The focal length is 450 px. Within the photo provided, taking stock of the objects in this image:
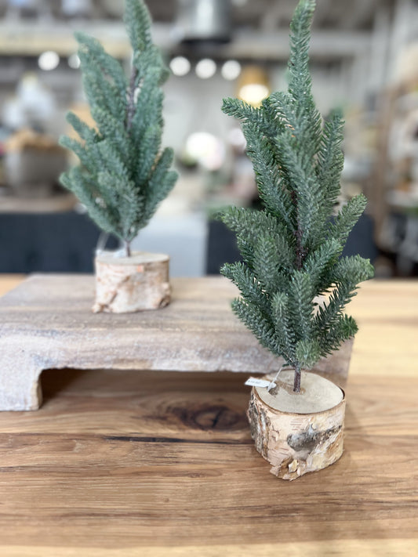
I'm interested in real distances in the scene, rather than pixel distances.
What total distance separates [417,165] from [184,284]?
384 cm

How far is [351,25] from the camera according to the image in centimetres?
631

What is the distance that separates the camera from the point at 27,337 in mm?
630

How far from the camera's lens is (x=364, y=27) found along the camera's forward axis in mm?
6355

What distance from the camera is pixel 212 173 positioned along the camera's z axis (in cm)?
351

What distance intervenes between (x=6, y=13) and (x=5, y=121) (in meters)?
1.36

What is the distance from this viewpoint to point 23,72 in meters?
6.66

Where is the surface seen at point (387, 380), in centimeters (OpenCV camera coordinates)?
(31, 17, 77)

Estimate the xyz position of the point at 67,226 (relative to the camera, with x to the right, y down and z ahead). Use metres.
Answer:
(-0.51, -0.19, 1.62)

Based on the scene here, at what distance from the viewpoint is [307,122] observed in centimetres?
46

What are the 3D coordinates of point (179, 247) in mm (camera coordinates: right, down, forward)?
(-135, -139, 2035)

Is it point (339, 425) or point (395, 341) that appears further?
point (395, 341)

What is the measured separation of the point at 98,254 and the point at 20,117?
2.50 metres

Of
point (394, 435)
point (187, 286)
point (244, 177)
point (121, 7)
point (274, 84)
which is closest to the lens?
point (394, 435)

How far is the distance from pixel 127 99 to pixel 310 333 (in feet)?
1.57

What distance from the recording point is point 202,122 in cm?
788

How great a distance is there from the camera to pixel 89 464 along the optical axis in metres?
0.53

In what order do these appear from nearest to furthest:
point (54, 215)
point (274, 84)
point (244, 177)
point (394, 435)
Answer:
1. point (394, 435)
2. point (54, 215)
3. point (244, 177)
4. point (274, 84)

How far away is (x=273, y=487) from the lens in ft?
1.61

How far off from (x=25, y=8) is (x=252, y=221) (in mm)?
6489

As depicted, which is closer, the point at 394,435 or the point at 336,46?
the point at 394,435

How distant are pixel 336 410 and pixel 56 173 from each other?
154 cm

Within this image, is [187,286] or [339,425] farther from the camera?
[187,286]
